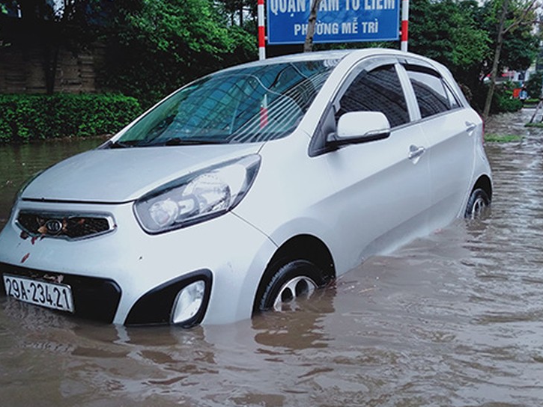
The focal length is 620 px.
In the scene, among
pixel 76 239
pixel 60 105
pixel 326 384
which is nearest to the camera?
pixel 326 384

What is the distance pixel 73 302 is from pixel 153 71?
16.6 meters

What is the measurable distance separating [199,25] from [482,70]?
1043 inches

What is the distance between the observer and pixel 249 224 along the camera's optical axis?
2.85 m

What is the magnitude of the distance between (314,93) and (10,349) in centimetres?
212

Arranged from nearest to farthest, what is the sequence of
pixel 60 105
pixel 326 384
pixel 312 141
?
pixel 326 384 < pixel 312 141 < pixel 60 105

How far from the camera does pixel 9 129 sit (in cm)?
1410

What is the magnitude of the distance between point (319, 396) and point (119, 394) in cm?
75

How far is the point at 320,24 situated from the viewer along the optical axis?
975 centimetres

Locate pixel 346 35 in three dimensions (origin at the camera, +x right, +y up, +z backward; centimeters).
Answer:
(115, 258, -970)

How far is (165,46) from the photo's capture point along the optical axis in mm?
17447

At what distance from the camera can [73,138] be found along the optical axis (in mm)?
15144

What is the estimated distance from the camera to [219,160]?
3.04m

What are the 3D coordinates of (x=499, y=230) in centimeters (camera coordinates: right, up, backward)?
(180, -22, -498)

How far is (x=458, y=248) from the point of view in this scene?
4.32 meters

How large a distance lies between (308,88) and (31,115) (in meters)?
12.4

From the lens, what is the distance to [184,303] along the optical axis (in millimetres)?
2680

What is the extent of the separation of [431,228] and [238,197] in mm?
1954

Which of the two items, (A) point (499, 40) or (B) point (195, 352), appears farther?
(A) point (499, 40)

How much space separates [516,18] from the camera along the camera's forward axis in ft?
62.2

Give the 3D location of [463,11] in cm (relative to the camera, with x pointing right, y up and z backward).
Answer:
(950, 952, -3157)

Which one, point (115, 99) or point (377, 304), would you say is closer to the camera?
point (377, 304)

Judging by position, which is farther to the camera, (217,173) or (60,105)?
(60,105)
